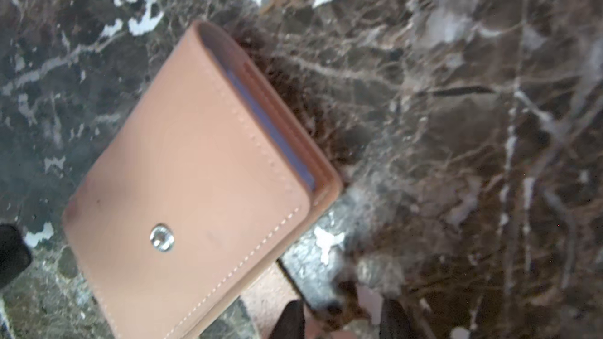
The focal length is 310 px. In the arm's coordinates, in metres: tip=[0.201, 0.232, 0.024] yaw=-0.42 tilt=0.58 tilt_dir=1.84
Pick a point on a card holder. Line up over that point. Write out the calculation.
Card holder: pixel (193, 202)
Going straight down, the gripper lands at: (350, 296)
Offset right in the picture ~ -0.044 m
Offset up in the picture ~ 0.033 m
Picture right, in the arm's axes = (cos(yaw), sin(yaw)) = (cos(-0.42), sin(-0.42)) = (0.913, -0.408)
Picture up, in the arm's axes = (-sin(yaw), cos(yaw)) = (0.408, 0.913)
Move = offset right * picture right + offset up * picture up = -0.044 * (0.913, -0.408) + 0.033 * (0.408, 0.913) = (-0.027, 0.048) m
Goal = tip + move = (0.201, 0.232) + (-0.027, 0.048) = (0.174, 0.280) m
Length of the move = sqrt((-0.027)**2 + 0.048**2) = 0.055 m
Lined up already (within 0.02 m)? 0.055 >= 0.02, so no
